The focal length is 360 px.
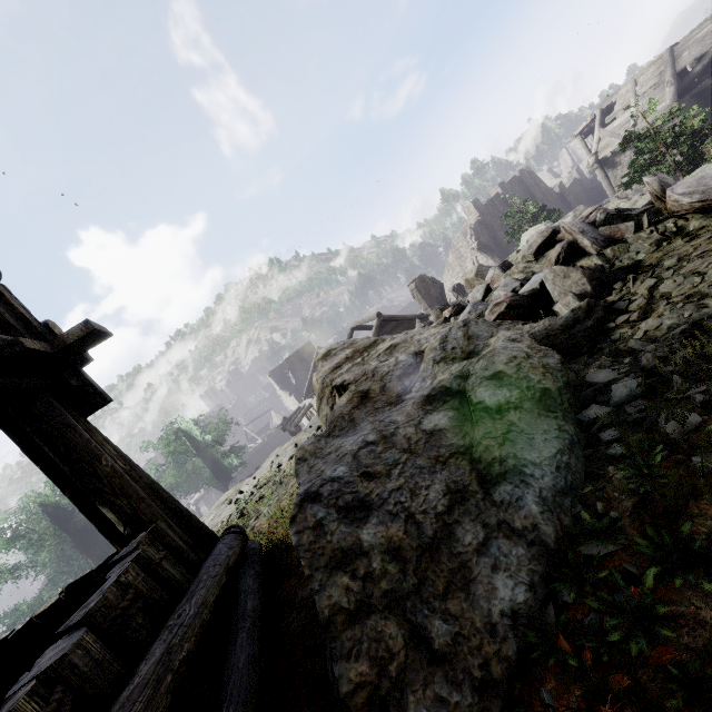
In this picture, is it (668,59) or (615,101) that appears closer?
(668,59)

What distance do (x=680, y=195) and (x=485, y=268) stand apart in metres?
5.60

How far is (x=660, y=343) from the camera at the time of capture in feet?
8.57

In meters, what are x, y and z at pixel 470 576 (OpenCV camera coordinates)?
(0.54, 1.05, 1.70)

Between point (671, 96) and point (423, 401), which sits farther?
point (671, 96)

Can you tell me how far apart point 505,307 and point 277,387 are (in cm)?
4405

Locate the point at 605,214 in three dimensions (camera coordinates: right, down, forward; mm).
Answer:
(3335, -1894, 4754)

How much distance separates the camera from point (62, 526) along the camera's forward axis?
26.0 m

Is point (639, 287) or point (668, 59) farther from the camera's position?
point (668, 59)

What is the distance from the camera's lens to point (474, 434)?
7.55 feet

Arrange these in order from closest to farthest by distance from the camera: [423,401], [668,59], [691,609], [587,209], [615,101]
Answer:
[691,609] → [423,401] → [587,209] → [668,59] → [615,101]

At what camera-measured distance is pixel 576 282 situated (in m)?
4.11

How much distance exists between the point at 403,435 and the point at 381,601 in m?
1.02

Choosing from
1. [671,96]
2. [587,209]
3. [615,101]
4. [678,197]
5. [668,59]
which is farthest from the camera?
[615,101]

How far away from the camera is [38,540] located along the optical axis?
25062 millimetres

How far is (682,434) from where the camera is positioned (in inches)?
72.6

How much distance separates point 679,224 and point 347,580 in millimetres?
5156

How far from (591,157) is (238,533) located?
108 feet

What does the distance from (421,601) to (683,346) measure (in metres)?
2.35

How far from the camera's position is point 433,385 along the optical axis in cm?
296

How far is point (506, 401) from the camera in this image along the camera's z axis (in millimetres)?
2391

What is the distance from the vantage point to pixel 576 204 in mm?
43094

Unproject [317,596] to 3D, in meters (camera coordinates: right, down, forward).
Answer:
(-0.18, 1.16, 1.71)
